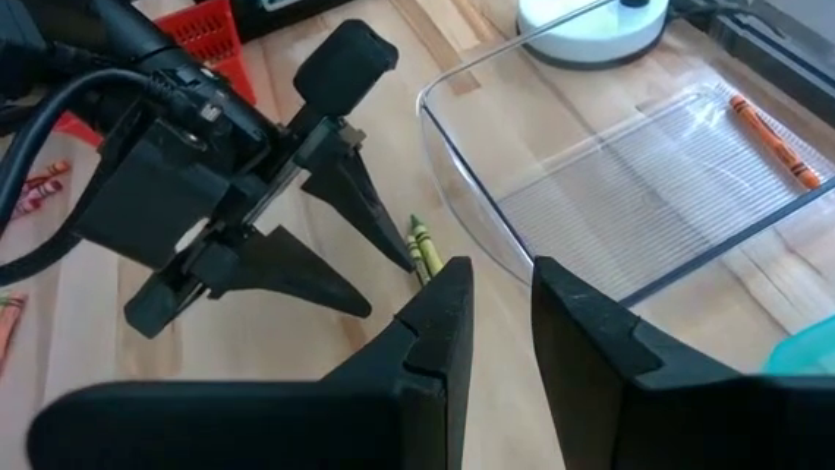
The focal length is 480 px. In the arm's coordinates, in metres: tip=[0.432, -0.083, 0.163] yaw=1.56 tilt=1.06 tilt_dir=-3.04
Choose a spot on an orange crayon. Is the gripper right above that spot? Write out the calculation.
Orange crayon: pixel (799, 169)
Where the gripper would land: (548, 447)
Offset right in the image ≈ 0.172 m
Offset up in the image ≈ 0.152 m
Image right, in the arm's axes = (cos(yaw), sin(yaw)) = (cos(1.56), sin(1.56)) = (0.011, 1.000)
Image up, in the arm's axes = (-sin(yaw), cos(yaw)) = (-1.000, 0.011)
Move = offset right × image right + offset up × image up = 0.172 × (0.011, 1.000) + 0.152 × (-1.000, 0.011) = (-0.150, 0.174) m
New position = tip + move = (0.432, -0.083) + (-0.150, 0.174) = (0.282, 0.091) m
Length of the move = √((-0.150)² + 0.174²) = 0.230 m
Lined up (within 0.02 m)? 0.230 ≥ 0.02, so no
